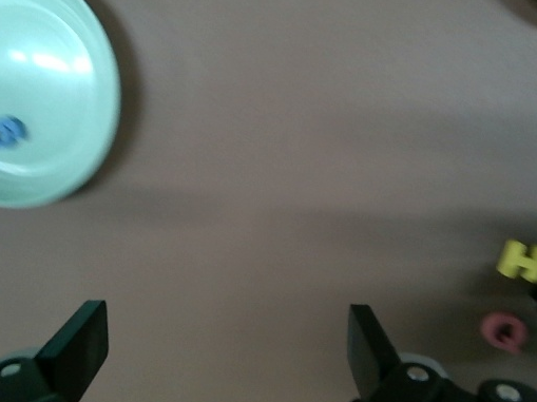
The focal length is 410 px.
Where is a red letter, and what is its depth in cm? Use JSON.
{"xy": [504, 329], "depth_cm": 36.2}
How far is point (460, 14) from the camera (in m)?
0.314
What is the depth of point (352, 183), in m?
0.346
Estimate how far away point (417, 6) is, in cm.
31.5
